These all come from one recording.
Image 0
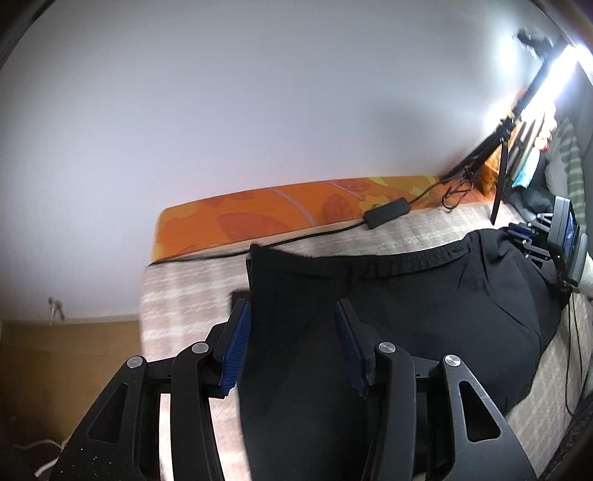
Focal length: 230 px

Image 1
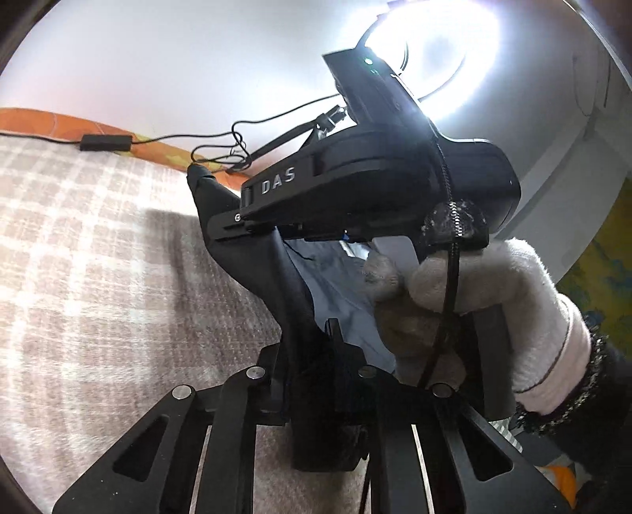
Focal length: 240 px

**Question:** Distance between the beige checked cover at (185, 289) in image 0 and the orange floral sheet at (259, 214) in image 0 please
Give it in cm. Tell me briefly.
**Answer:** Somewhere around 11.5 centimeters.

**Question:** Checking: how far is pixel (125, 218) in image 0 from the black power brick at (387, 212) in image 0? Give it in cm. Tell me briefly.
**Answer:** Approximately 32.2 centimeters.

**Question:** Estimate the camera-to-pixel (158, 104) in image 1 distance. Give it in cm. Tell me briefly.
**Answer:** The camera is 20.3 centimeters from pixel (158, 104) in image 1.

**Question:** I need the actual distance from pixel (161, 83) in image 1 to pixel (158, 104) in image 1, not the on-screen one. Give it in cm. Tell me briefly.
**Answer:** Just about 2.9 centimeters.

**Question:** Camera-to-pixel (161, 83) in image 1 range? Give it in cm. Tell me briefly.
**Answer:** Maybe 18.2 centimeters.

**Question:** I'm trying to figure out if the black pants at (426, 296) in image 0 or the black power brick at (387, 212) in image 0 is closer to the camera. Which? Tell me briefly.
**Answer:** The black pants, it seems.

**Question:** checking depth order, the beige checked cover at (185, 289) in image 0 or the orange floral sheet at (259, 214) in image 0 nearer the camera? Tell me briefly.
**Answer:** The beige checked cover sits closer.

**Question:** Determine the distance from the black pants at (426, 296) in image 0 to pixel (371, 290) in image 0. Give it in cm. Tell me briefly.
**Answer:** About 6.0 centimeters.

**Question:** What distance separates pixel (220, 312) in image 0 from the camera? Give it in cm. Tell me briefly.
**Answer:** 18.3 centimeters.

